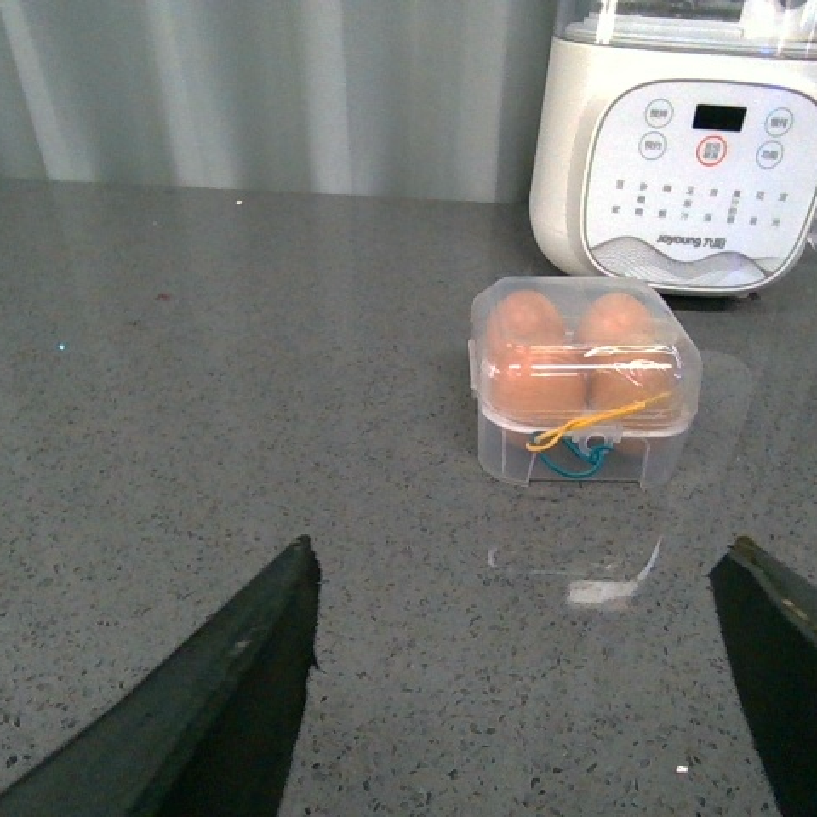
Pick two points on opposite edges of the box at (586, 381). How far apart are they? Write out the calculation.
Actual span: about 10.0 cm
Edges: (471, 379), (698, 383)
Span in the image = sqrt((698 - 471)^2 + (383 - 379)^2) = 227 px
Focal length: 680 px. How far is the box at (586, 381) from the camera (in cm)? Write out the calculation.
Distance = focal length * actual span / span in the image = 680 * 10.0 / 227 = 30.0 cm
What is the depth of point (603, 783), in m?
0.199
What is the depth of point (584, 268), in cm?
49.4
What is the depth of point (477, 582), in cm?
26.4
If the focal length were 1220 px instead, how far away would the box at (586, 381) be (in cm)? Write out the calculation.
Distance = focal length * actual span / span in the image = 1220 * 10.0 / 227 = 53.7 cm
